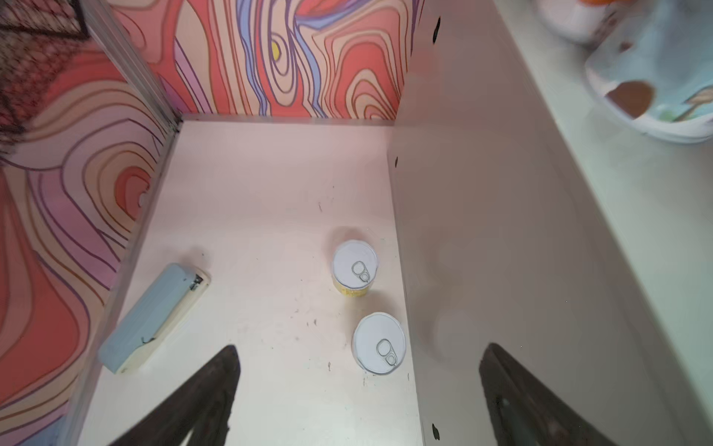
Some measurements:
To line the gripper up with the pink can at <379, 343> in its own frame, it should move 3.1 cm to the right and 21.0 cm down.
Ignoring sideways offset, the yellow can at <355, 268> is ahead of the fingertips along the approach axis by 25.3 cm.
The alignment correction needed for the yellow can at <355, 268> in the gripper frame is 0.2 cm to the left and 15.0 cm down.
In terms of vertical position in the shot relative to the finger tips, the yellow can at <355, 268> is further up.
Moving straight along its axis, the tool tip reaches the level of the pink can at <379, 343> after 17.5 cm.
